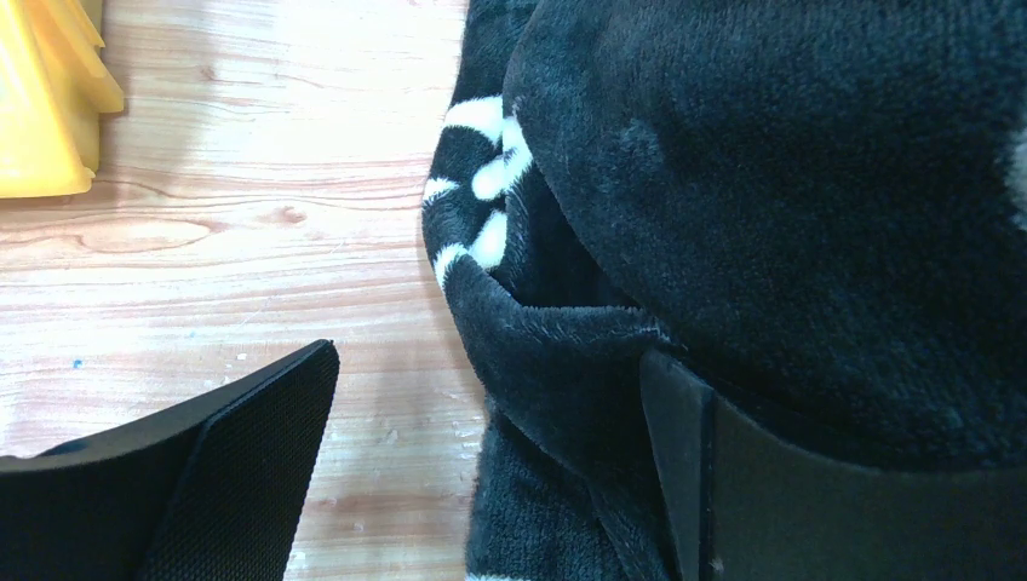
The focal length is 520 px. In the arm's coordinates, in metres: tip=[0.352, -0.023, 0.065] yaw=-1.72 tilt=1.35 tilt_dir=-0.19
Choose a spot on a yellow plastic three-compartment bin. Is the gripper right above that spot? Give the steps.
Yellow plastic three-compartment bin: at (55, 103)
Where the gripper would land: (481, 372)
Gap right in the image ≈ -0.136 m
Gap up in the image ≈ 0.070 m
Image right, in the arm's axes = (cos(yaw), sin(yaw)) = (cos(-1.72), sin(-1.72)) = (-0.149, -0.989)
Image up, in the arm's axes = (-sin(yaw), cos(yaw)) = (0.989, -0.149)
Move = gap right × image right + gap up × image up = -0.136 × (-0.149, -0.989) + 0.070 × (0.989, -0.149) = (0.089, 0.124) m
New position = tip + move = (0.352, -0.023) + (0.089, 0.124) = (0.441, 0.101) m
Length of the move = √(0.089² + 0.124²) = 0.153 m
Lined up (within 0.02 m)? 0.153 ≥ 0.02, so no
